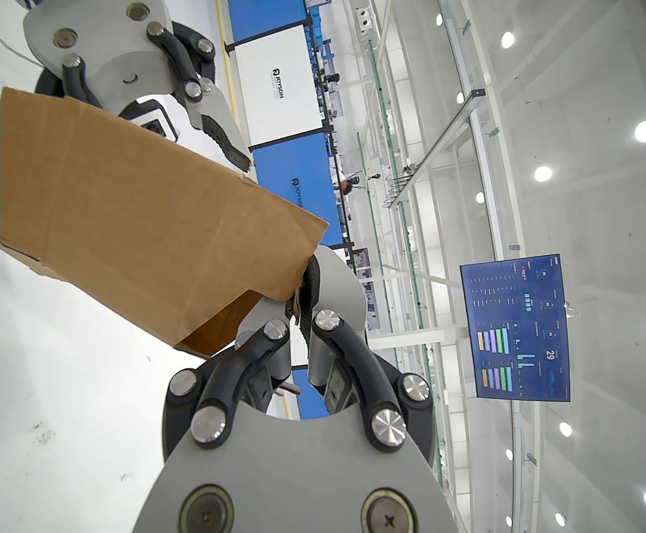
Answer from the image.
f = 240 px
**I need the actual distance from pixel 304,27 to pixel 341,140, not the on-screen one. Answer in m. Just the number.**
2.23

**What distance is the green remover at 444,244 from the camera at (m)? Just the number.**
Green remover not found

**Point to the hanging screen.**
516,329

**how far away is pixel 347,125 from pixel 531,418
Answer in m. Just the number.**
6.06

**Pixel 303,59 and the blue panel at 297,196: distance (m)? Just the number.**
1.63

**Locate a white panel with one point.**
281,86

